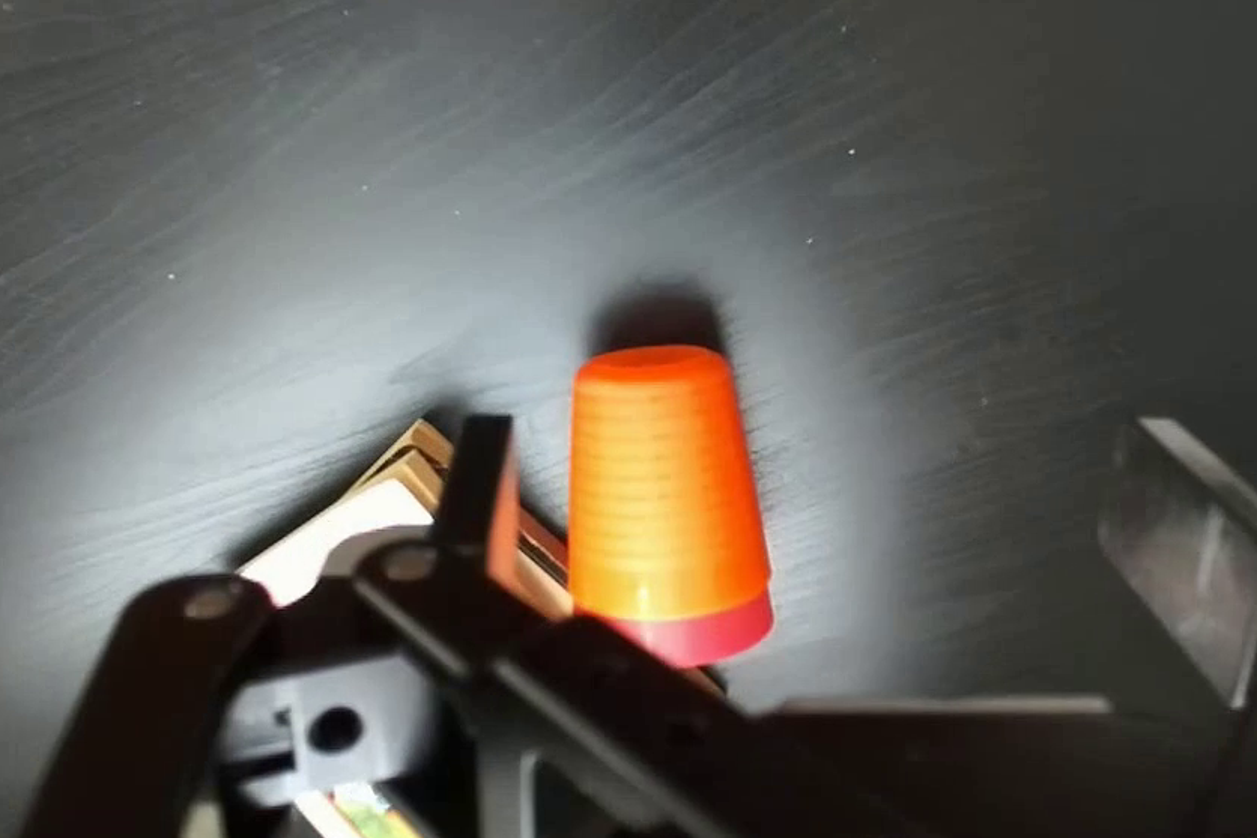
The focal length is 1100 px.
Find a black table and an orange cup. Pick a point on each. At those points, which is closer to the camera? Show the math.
Black table: pixel (83, 130), depth ≈ 41.9 cm
Orange cup: pixel (668, 482), depth ≈ 37.9 cm
Comparison: 37.9 < 41.9
Closer: orange cup
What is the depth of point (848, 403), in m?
0.44
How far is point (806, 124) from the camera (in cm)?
40.7
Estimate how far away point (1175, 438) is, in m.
0.15
